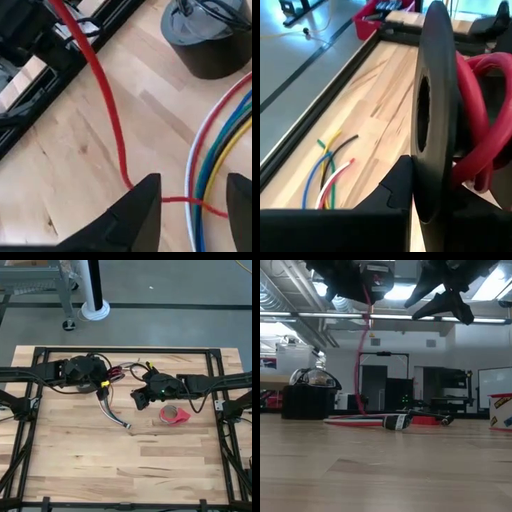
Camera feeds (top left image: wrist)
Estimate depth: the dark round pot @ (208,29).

around 0.313 meters

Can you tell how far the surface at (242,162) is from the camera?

around 0.304 meters

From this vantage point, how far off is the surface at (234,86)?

around 0.344 meters

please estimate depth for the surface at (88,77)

around 0.541 meters

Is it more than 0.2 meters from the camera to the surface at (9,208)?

yes

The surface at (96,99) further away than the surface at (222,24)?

yes

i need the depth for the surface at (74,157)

around 0.473 meters

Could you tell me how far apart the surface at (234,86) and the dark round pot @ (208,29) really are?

around 0.078 meters

